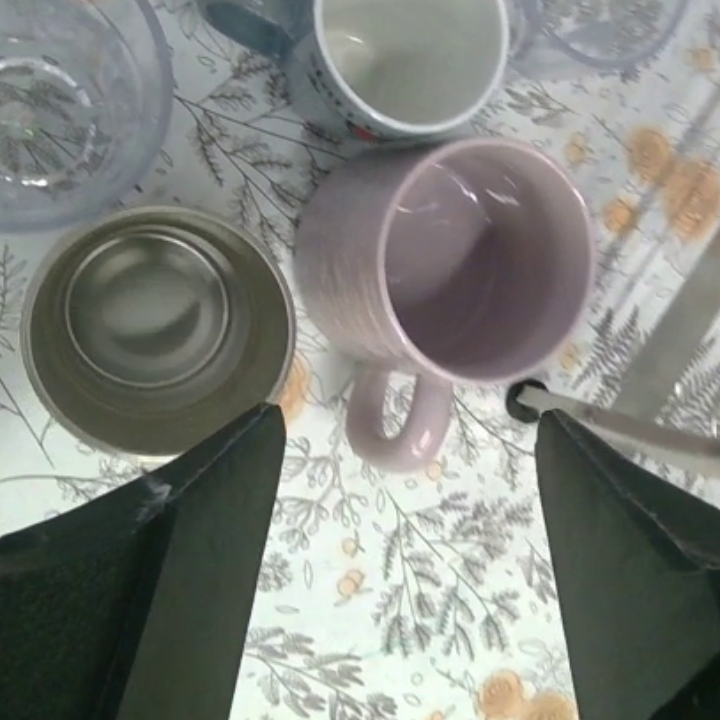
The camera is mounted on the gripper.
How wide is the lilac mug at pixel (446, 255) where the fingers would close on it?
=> 11 centimetres
